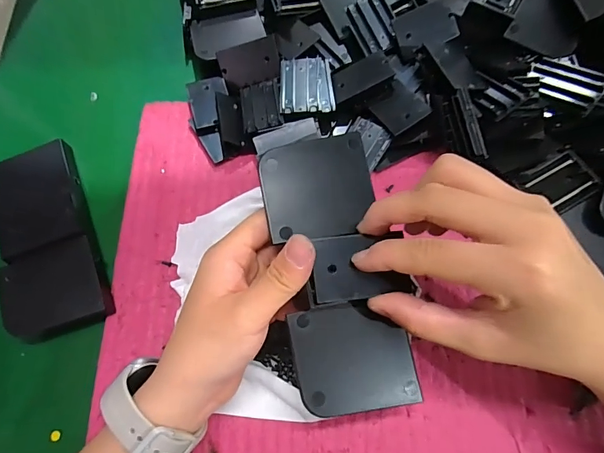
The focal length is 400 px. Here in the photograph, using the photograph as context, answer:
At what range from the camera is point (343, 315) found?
23.4cm

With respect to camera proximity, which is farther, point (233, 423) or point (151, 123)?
point (151, 123)

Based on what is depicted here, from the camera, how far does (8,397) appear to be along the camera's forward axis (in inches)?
10.93

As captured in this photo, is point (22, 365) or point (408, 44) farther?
point (408, 44)

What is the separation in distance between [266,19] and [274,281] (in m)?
0.322

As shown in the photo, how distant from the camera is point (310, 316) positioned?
0.229 m

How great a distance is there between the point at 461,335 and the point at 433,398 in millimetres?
106

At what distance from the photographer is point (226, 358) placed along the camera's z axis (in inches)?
8.00

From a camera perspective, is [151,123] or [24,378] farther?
[151,123]

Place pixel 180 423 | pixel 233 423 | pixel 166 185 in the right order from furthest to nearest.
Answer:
pixel 166 185 → pixel 233 423 → pixel 180 423

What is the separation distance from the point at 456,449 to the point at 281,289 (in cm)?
17.2

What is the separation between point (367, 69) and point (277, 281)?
23.2cm

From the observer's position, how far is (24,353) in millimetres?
288

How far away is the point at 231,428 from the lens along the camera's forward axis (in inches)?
10.69

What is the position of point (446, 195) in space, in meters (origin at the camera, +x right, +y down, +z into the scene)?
(0.069, -0.015, 0.197)

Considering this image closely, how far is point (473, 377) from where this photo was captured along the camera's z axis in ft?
0.951

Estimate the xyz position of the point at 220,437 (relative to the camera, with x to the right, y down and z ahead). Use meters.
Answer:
(-0.057, 0.145, 0.269)

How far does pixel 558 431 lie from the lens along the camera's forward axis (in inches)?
11.03

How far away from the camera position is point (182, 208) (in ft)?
1.078

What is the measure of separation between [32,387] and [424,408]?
0.285 metres

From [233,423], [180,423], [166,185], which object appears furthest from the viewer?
[166,185]

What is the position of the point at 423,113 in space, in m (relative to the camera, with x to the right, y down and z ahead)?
(0.097, -0.092, 0.332)
